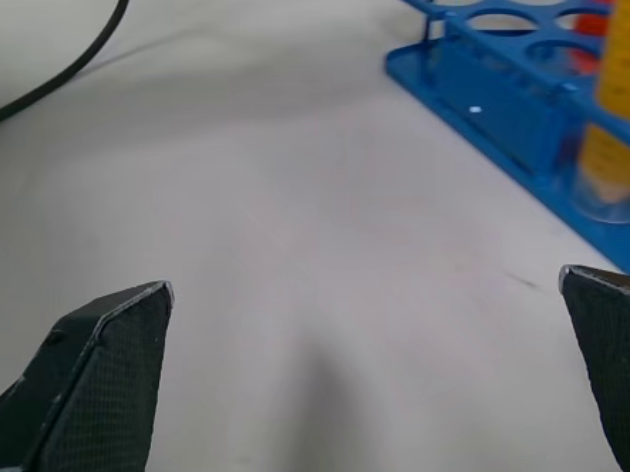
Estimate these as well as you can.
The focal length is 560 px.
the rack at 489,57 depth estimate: 23.3 centimetres
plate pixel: can't see any plate
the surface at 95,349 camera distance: 7.0 centimetres
